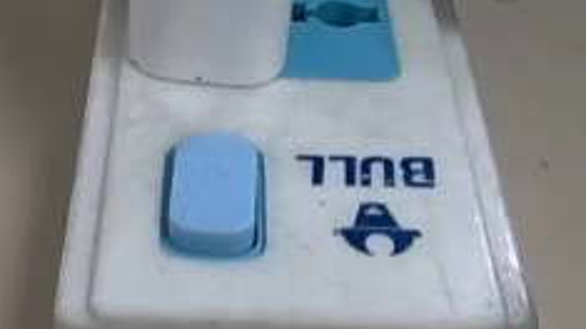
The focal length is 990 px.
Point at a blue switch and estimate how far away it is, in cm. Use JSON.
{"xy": [215, 195], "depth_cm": 11.8}
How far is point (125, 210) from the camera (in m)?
0.121
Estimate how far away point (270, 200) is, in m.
0.123
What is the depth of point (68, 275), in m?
0.115
